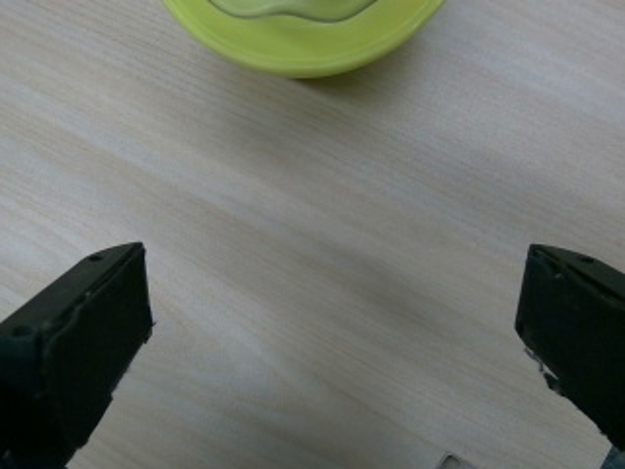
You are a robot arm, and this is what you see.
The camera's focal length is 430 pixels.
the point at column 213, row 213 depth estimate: 14.7 centimetres
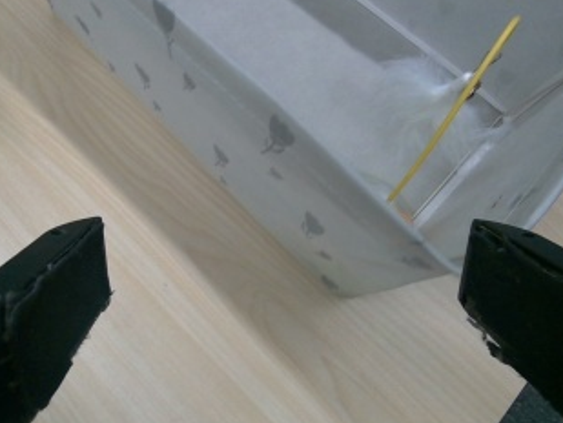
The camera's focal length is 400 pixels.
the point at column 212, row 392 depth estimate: 33.8 centimetres
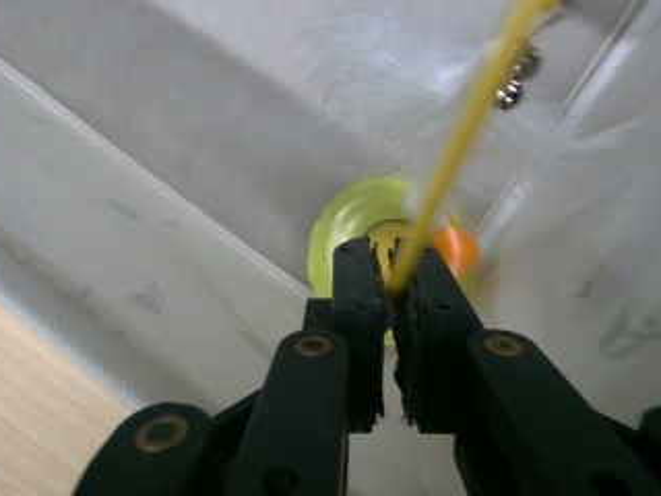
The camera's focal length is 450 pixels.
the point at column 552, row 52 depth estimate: 25.7 centimetres
